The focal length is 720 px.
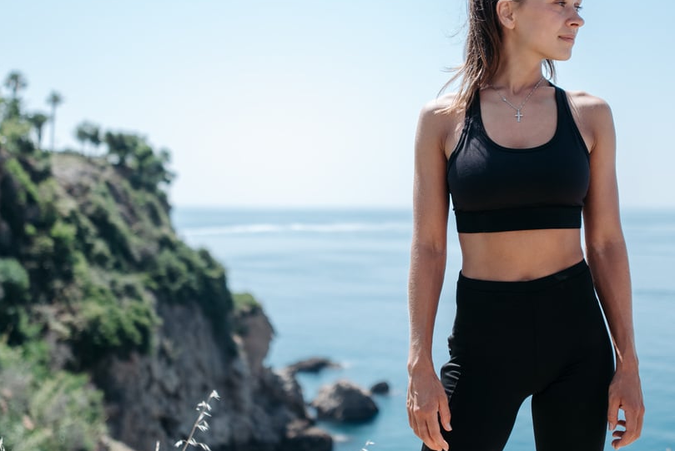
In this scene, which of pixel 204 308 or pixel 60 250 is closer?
pixel 60 250

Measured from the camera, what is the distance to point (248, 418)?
34838 millimetres

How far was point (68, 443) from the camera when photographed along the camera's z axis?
59.3 feet

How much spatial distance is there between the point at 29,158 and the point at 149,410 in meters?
12.2

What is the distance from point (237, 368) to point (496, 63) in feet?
115

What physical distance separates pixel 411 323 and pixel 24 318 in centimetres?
2399

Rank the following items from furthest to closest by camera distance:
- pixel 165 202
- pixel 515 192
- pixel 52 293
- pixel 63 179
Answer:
pixel 165 202
pixel 63 179
pixel 52 293
pixel 515 192

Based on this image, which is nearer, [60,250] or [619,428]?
[619,428]

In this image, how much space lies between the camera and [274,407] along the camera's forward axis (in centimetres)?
3647

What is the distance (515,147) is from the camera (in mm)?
2179

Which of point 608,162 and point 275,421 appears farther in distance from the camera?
point 275,421

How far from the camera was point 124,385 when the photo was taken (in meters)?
28.2

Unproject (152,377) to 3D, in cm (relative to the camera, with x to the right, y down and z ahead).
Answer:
(-745, 611, 2990)

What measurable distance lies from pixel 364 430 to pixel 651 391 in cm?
1498

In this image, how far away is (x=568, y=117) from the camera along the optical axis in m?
2.23

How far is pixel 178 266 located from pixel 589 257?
34906 mm

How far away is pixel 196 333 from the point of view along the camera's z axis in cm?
3511

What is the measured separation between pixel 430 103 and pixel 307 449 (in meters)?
33.9

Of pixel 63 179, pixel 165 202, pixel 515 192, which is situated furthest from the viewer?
pixel 165 202

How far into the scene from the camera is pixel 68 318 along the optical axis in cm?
2646

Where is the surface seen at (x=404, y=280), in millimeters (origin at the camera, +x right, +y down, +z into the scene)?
(6752, 5503, 72491)

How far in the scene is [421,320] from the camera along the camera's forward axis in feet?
7.18

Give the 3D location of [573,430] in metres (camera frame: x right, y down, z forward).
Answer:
(0.70, 0.61, 2.14)
